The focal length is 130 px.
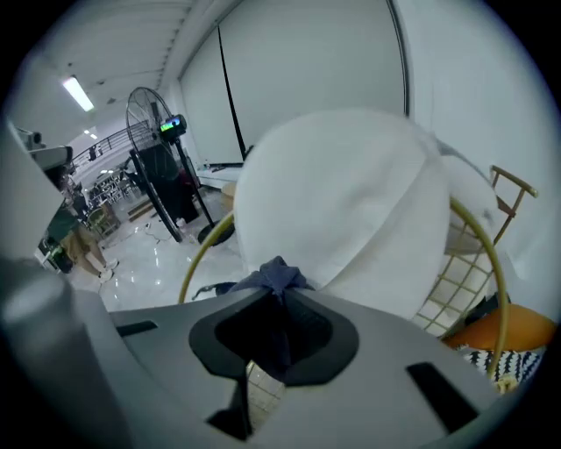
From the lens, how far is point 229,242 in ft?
4.036

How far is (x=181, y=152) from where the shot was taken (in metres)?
0.842

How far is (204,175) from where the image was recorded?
2.392 meters

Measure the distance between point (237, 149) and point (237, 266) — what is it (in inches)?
60.50

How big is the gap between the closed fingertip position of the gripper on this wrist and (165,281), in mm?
1490

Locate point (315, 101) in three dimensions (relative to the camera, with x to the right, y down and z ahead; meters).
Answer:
(0.259, -0.937, 0.802)

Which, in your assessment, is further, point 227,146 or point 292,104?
point 227,146

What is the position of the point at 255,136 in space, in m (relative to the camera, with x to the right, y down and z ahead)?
(-0.306, -0.994, 1.371)

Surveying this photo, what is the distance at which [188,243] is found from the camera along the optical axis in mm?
1300

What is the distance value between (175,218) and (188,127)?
2.228m

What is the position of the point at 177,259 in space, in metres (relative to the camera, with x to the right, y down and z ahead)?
(-1.092, 0.394, 1.147)

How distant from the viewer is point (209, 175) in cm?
220.7

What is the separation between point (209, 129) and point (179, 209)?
57.40 inches

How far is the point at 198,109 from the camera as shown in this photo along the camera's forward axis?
1683 millimetres

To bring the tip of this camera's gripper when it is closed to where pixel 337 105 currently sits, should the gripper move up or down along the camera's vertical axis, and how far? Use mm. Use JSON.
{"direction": "up", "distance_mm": 892}

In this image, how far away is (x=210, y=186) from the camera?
8.265 ft

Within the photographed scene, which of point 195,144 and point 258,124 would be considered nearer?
point 258,124

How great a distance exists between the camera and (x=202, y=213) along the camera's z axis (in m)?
1.750

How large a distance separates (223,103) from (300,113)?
120.0 centimetres

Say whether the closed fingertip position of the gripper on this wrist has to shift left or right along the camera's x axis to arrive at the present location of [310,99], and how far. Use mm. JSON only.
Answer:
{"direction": "right", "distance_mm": 235}

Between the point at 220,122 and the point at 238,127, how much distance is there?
443 millimetres

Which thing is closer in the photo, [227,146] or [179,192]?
[179,192]

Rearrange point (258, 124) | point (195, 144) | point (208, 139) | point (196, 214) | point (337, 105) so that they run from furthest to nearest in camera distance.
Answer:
point (195, 144) → point (208, 139) → point (196, 214) → point (258, 124) → point (337, 105)

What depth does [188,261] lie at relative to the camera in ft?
3.631

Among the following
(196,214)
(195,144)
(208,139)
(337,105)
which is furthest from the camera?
(195,144)

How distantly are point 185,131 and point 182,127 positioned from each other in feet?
0.157

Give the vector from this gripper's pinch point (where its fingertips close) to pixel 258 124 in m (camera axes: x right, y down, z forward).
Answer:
(-0.253, -1.116, 1.147)
